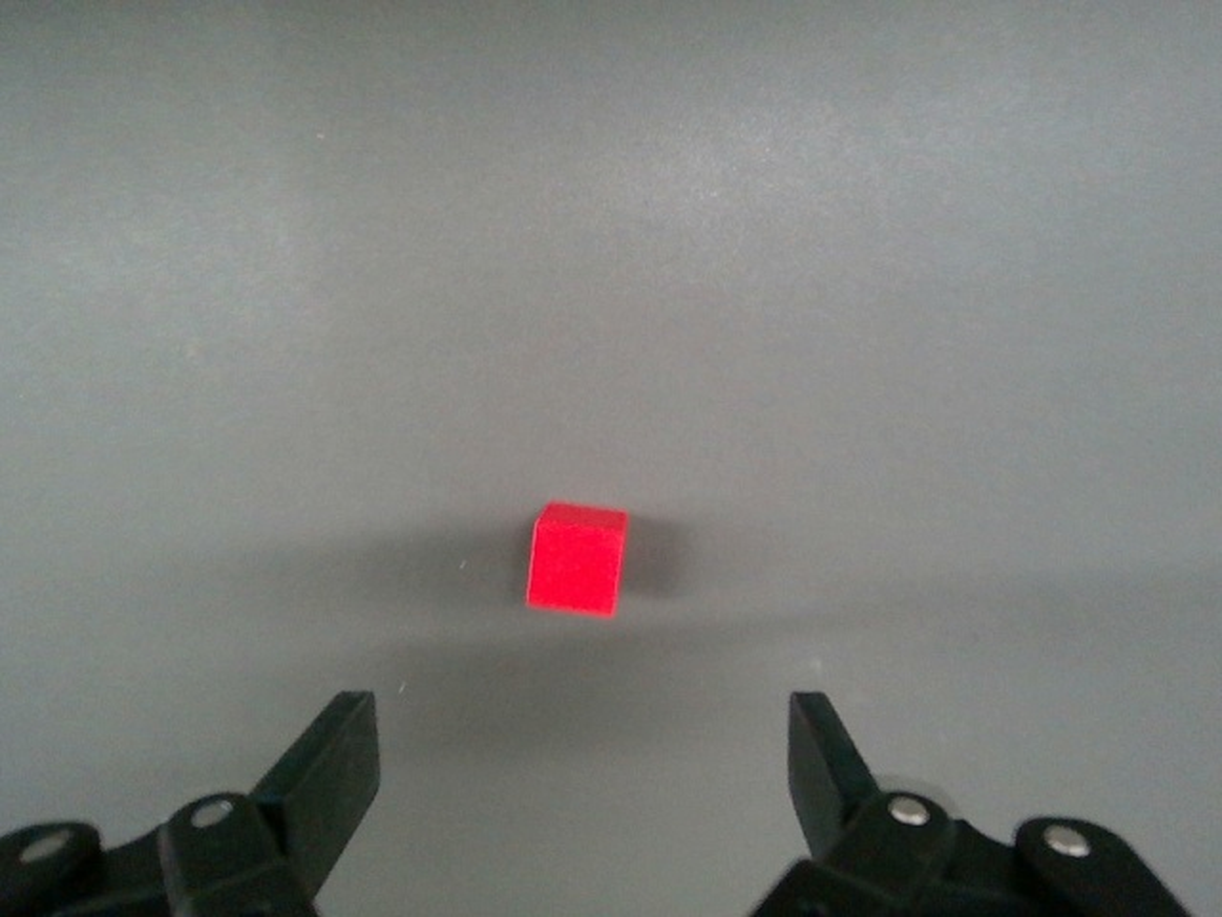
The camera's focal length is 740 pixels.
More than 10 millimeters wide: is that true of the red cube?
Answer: Yes.
